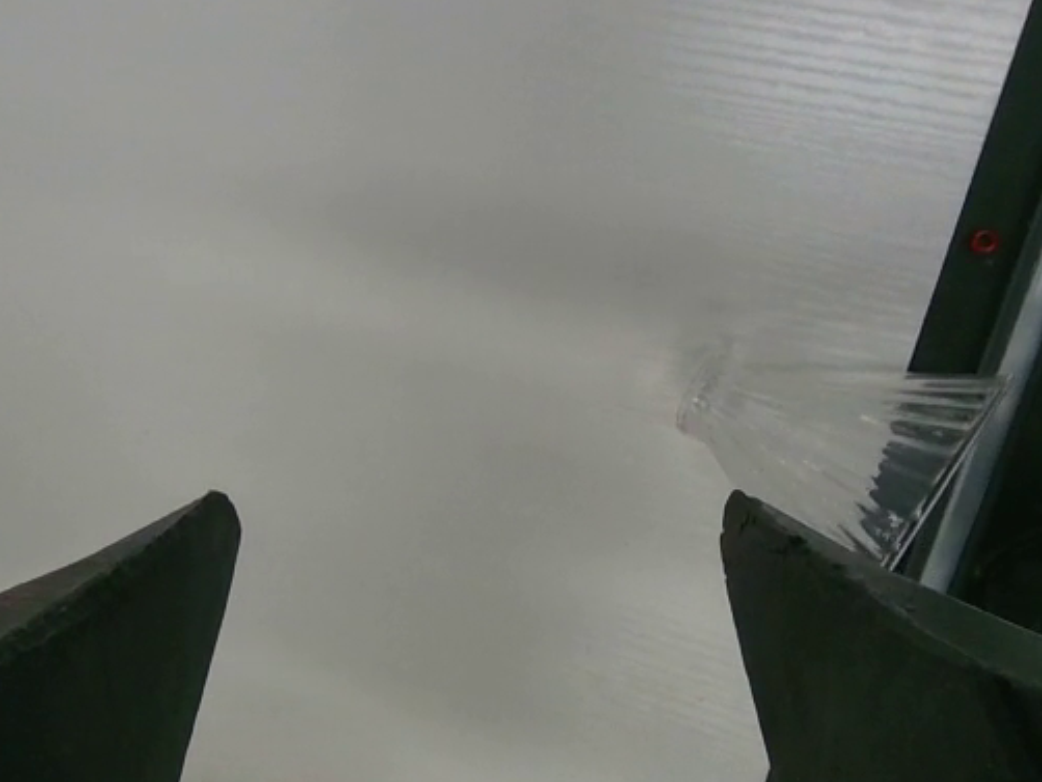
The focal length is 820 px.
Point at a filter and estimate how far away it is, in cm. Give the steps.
Position in the image: (854, 449)
Edge pixels: (722, 353), (949, 477)
Size in pixels = √((949 − 722)² + (477 − 353)²) = 259 px
True size ≈ 8.8 cm
Depth = focal length × true size ÷ size in pixels = 820 × 8.8 ÷ 259 = 27.9 cm
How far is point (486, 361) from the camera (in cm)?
31.5
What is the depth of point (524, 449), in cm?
32.0
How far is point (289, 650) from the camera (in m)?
0.378
